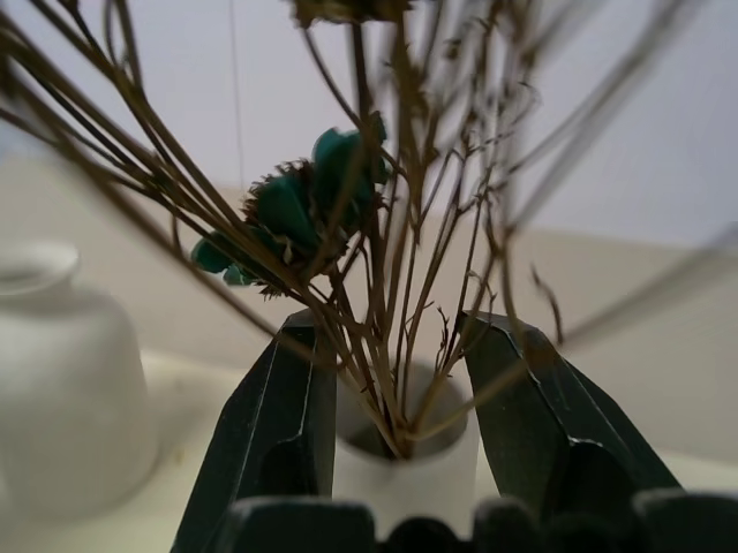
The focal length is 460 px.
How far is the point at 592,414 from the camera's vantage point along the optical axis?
2.60 inches

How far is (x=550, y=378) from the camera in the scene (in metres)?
0.071

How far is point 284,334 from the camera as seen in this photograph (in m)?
0.077

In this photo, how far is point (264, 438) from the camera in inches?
2.43

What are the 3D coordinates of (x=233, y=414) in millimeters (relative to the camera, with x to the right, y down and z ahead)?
(-19, 20, 66)

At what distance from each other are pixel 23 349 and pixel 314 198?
20.2cm

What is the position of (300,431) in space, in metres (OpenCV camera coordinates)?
(-0.009, 0.021, 0.062)

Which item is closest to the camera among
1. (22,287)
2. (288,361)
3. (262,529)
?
(262,529)

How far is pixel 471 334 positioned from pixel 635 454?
0.040 m

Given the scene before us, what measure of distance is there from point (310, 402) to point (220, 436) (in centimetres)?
1.3

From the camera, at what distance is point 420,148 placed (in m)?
0.097

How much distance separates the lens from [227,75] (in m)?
0.601

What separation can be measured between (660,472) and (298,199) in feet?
0.215

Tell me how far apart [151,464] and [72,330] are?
0.357 feet

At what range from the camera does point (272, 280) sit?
0.079 m

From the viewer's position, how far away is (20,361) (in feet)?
0.673

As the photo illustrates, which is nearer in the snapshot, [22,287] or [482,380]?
[482,380]

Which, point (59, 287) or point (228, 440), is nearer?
point (228, 440)

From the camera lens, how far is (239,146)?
63.6cm

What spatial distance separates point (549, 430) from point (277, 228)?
0.172 feet

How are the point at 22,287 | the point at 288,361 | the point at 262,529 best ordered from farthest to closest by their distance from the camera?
the point at 22,287 → the point at 288,361 → the point at 262,529

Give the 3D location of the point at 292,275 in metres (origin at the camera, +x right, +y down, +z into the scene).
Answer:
(-0.012, 0.000, 0.077)
